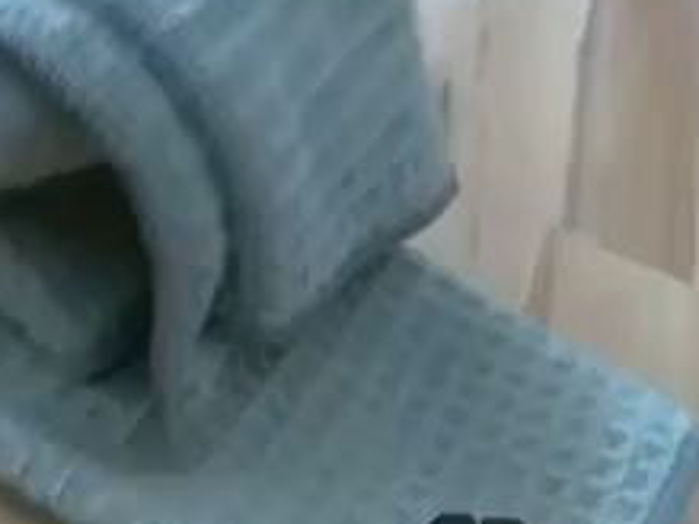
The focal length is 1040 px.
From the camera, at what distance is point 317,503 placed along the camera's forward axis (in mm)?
174

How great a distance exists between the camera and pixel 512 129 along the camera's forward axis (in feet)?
1.01

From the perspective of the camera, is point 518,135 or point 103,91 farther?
point 518,135

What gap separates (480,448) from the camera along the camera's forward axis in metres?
0.19

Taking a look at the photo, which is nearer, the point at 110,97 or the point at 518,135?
the point at 110,97

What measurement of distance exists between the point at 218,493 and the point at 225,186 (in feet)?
0.17

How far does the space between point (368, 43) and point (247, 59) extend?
0.03 m

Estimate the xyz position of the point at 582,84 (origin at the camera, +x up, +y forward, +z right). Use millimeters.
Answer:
(56, 336, 75)

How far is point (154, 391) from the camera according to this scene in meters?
0.18

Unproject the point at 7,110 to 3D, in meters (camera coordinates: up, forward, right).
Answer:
(0.021, 0.152, -0.048)

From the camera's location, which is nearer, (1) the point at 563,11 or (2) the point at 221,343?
(2) the point at 221,343

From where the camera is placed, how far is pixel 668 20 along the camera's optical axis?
0.39 metres

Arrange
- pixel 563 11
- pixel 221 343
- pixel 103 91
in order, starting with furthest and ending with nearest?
pixel 563 11 → pixel 221 343 → pixel 103 91

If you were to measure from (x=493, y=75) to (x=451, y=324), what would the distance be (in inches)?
5.44

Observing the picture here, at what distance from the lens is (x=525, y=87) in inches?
12.75

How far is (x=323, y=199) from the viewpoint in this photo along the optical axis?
174 millimetres

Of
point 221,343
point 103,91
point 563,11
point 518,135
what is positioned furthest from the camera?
point 563,11

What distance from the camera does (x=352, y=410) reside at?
0.618 ft

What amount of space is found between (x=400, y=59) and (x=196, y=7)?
44mm

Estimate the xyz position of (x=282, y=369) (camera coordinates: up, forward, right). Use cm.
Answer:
(-2.0, 19.0, -1.2)

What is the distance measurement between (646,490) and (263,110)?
0.10 meters

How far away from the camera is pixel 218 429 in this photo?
0.18 metres

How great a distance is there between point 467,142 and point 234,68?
14.8 cm
